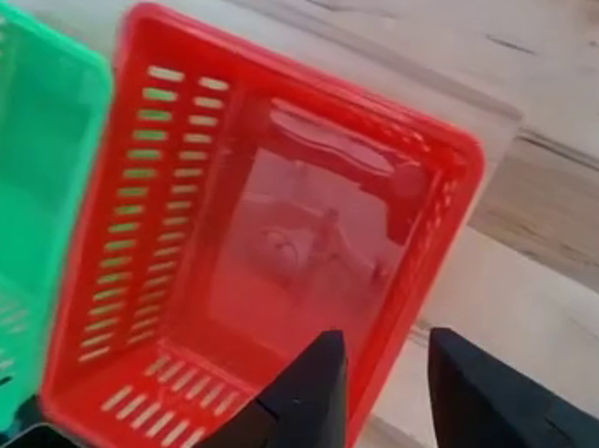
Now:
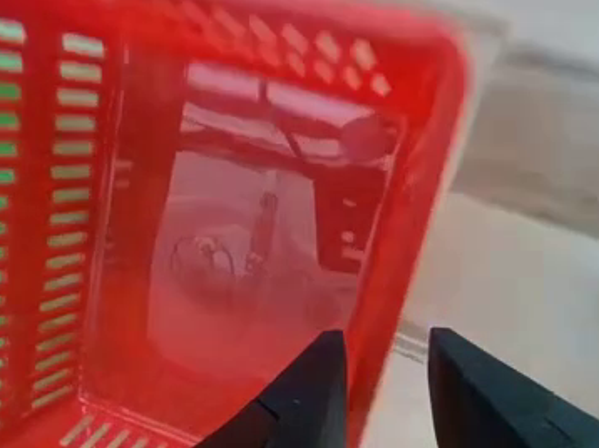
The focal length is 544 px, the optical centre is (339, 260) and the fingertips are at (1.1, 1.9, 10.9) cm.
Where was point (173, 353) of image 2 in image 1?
[236, 316]
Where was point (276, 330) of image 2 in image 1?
[322, 311]
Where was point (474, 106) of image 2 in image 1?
[488, 177]
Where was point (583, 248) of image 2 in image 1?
[557, 282]
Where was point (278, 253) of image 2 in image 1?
[332, 252]
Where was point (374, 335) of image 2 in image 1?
[395, 326]
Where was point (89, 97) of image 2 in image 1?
[210, 121]
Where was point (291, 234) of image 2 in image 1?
[343, 241]
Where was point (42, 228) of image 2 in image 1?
[164, 213]
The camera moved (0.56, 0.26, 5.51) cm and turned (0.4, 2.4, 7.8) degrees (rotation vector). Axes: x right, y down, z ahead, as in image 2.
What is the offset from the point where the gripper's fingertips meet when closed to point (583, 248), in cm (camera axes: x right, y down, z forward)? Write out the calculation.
Match in image 1: (557, 282)
Lens distortion: small
Without the rotation = (557, 282) rotated by (-0.4, -2.4, -7.8) degrees = (532, 258)
Disparity in x = 532 - 583 = -51 px
Pixels from centre = 532 - 339 = 193 px
Depth = (focal length * move right - pixels from centre * move ahead) / disparity = (544 * 0.56 - 193 * 5.51) / (-51) = (304.64 - 1063.43) / (-51) = -758.79 / (-51) = 14.9 cm
Right of the camera = (x - centre x) * depth / focal length = (583 - 339) * 14.9 / 544 = 6.7 cm
Down from the camera = (y - centre y) * depth / focal length = (248 - 260) * 14.9 / 544 = -0.3 cm
From the fingertips = (right, down, depth) - fingertips = (6.7, -0.3, 14.9) - (1.1, 1.9, 10.9) = (5.6, -2.2, 4.0) cm
Would closing now pinch that exact spot? no
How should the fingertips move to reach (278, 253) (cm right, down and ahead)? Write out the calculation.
Match in image 1: (332, 252)
Lens distortion: small
Without the rotation = (332, 252) rotated by (-0.4, -2.4, -7.8) degrees = (308, 258)
Disparity in x = 308 - 278 = 30 px
Pixels from centre = 308 - 339 = -31 px
Depth = (focal length * move right - pixels from centre * move ahead) / disparity = (544 * 0.56 - (-31) * 5.51) / 30 = (304.64 - (-170.81)) / 30 = 475.45 / 30 = 15.8 cm
Right of the camera = (x - centre x) * depth / focal length = (278 - 339) * 15.8 / 544 = -1.8 cm
Down from the camera = (y - centre y) * depth / focal length = (253 - 260) * 15.8 / 544 = -0.2 cm
From the fingertips = (right, down, depth) - fingertips = (-1.8, -0.2, 15.8) - (1.1, 1.9, 10.9) = (-2.9, -2.1, 4.9) cm
Would closing now pinch that exact spot? no
